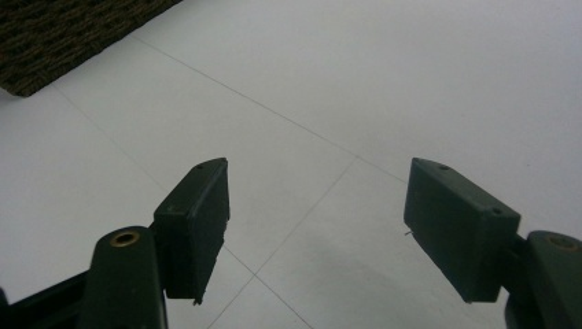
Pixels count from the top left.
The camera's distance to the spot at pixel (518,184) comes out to 16.1 centimetres.
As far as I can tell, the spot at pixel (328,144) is 19.6 centimetres from the camera.
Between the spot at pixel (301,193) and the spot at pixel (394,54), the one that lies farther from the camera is the spot at pixel (394,54).
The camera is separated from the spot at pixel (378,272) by 14.6 centimetres.
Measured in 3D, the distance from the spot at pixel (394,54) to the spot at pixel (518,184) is 13.1 centimetres.
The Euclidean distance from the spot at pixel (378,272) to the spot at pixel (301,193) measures 6.0 centimetres.
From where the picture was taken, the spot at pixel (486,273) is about 7.0 centimetres away.
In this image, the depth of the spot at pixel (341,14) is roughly 28.2 centimetres.
